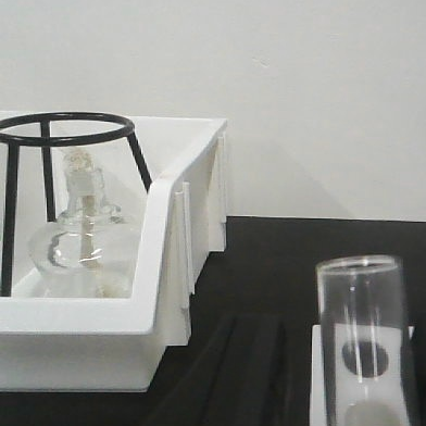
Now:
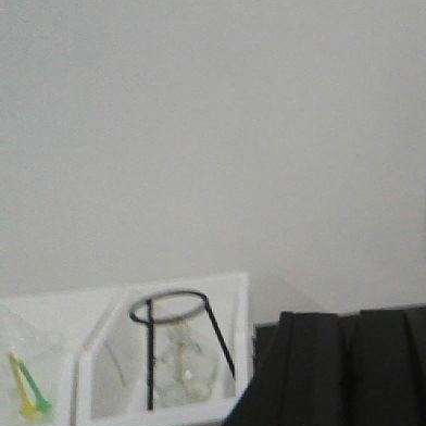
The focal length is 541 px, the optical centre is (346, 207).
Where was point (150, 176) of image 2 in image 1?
out of view
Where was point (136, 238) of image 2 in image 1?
[71, 48]
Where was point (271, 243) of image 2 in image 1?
[271, 88]
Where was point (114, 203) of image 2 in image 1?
out of view
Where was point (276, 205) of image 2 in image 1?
[285, 27]
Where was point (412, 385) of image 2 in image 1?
on the gripper
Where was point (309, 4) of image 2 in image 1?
out of view
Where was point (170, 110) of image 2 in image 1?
out of view
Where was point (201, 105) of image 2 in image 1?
out of view
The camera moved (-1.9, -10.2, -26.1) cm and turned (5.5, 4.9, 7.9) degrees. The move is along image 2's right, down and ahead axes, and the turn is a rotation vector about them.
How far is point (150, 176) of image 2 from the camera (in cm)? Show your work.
Match in image 1: out of view, so can't triangulate
Estimated depth ≈ 72.5 cm
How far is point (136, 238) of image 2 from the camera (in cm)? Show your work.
Match in image 1: (71, 48)
Lens distortion: small
With the camera's turn undone = (71, 48) rotated by (-5.5, -4.9, -7.9) degrees = (0, 140)
Disparity in x = 0 - 136 = -136 px
Pixels from centre = 0 - 346 = -346 px
Depth = (focal length * move right - pixels from centre * move ahead) / disparity = (541 * (-1.9) - (-346) * (-26.1)) / (-136) = (-1027.9 - 9030.6) / (-136) = -10058.5 / (-136) = 74.0 cm
